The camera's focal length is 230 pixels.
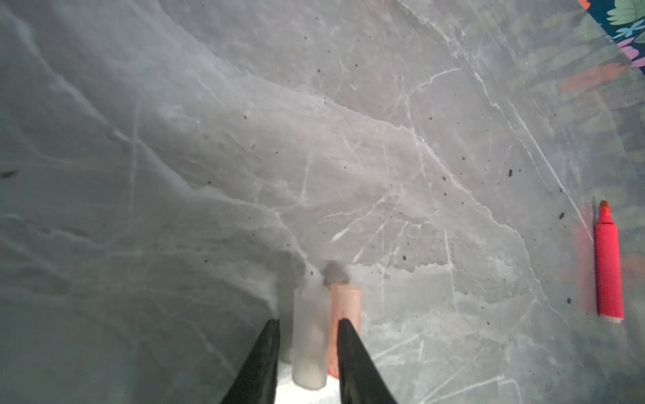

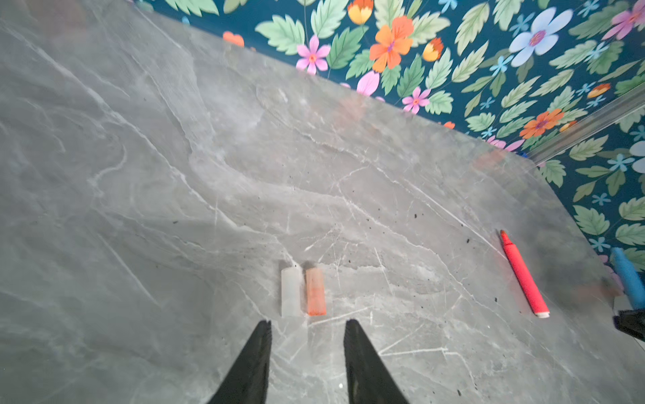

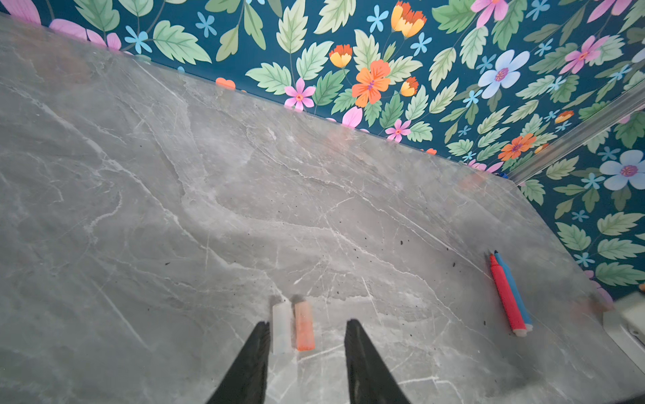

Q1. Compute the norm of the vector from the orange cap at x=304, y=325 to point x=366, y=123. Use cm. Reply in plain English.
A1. Looks like 41.6 cm.

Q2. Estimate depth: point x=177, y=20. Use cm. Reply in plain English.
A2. 32.1 cm from the camera.

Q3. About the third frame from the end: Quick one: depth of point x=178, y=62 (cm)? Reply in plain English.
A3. 9.0 cm or so.

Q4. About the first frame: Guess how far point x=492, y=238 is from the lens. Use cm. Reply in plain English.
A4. Around 17.4 cm.

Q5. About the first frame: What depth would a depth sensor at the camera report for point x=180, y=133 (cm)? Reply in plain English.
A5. Roughly 8.9 cm from the viewpoint.

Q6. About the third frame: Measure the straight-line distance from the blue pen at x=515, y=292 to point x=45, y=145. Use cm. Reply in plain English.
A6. Approximately 60.6 cm.

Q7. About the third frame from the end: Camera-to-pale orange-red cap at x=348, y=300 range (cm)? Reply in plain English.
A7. Close to 10.4 cm.

